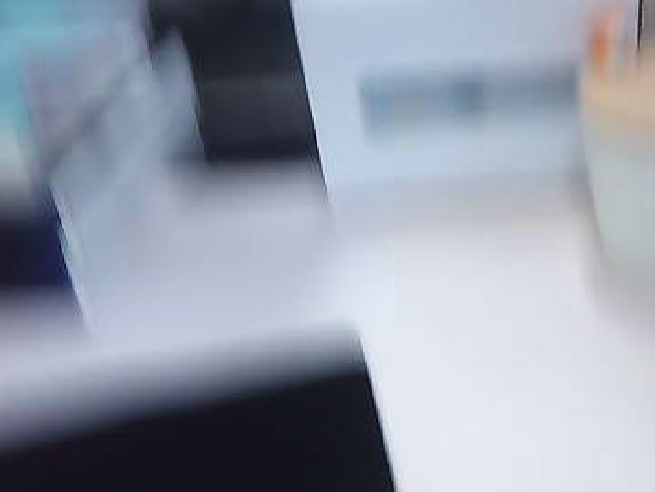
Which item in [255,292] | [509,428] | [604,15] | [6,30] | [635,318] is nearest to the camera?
[509,428]

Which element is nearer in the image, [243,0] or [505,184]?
[505,184]

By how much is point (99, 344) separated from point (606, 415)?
25.3 cm

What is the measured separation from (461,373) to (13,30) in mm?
382

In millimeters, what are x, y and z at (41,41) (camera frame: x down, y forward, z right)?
(-117, 518, -163)

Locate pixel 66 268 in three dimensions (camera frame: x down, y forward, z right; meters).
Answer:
(0.012, 0.435, -0.128)

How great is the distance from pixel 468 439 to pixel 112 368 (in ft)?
0.602

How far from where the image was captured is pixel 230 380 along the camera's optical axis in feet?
1.271

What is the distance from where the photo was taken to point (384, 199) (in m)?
0.475

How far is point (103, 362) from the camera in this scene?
42.1 cm

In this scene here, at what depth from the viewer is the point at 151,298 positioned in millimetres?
466

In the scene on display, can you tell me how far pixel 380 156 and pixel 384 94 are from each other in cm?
3.6

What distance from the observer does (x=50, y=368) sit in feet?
1.398

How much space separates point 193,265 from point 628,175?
25.2cm

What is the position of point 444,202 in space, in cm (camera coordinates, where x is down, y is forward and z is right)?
(-2.5, 47.2, 6.7)

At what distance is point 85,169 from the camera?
47.1cm

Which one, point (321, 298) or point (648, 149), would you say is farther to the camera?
point (321, 298)

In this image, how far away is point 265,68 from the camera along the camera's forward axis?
65.3cm

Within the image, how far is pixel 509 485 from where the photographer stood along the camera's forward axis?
29.9 centimetres

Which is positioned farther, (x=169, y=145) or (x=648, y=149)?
(x=169, y=145)

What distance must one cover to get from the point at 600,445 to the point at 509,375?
5.7 cm

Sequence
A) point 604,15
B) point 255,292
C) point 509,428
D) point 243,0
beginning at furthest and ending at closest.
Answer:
point 243,0, point 255,292, point 604,15, point 509,428

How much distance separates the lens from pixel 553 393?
33.8 centimetres
